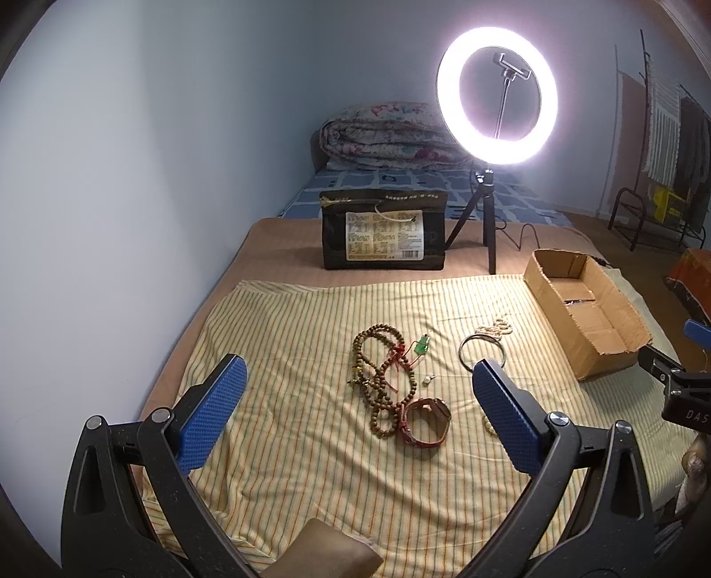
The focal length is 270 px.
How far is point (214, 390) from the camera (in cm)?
8.0
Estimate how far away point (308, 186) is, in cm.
105.7
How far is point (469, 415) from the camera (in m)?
0.274
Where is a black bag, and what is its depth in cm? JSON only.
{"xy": [369, 229], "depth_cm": 50.8}
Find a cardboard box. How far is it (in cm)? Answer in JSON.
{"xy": [559, 282], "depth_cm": 44.5}
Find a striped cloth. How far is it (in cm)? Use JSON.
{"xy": [297, 454], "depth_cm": 24.9}
